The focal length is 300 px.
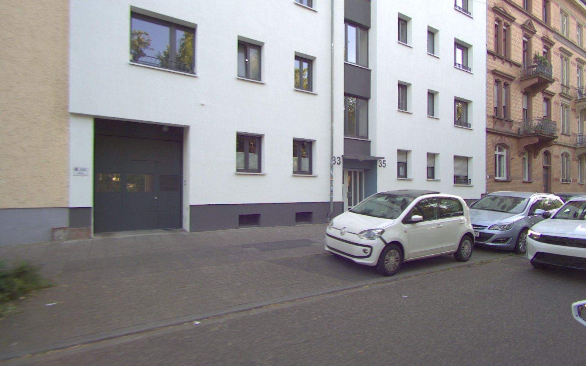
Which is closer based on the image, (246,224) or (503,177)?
(246,224)

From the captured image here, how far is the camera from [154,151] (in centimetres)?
929

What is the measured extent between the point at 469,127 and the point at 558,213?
11.7 m

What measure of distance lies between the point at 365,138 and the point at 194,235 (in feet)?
26.8

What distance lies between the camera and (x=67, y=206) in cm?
742

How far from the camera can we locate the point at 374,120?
12.8 metres

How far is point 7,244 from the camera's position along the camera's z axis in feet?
21.9

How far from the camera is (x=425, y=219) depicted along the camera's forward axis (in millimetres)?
6064

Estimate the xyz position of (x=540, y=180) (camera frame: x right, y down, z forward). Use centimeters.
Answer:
(1828, -34, 2238)

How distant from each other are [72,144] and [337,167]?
833cm

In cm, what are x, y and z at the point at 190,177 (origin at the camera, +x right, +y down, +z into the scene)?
(-307, -21, 881)

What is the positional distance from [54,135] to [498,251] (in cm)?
1133

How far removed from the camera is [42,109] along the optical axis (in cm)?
714

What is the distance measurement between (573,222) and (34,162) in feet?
37.3

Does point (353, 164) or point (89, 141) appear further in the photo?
point (353, 164)

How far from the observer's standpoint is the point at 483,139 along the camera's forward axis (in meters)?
17.5

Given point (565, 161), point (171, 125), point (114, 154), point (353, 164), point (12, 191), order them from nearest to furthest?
point (12, 191) → point (114, 154) → point (171, 125) → point (353, 164) → point (565, 161)

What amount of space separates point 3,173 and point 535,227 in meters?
11.1

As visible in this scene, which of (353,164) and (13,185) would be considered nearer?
(13,185)

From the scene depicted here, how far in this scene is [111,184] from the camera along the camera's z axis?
8713 mm

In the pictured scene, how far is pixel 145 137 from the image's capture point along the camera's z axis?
30.0 feet

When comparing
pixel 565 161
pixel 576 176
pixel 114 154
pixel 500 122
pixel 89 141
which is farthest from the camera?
pixel 576 176

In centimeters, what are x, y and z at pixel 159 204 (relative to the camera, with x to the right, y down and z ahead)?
(-424, 57, 940)
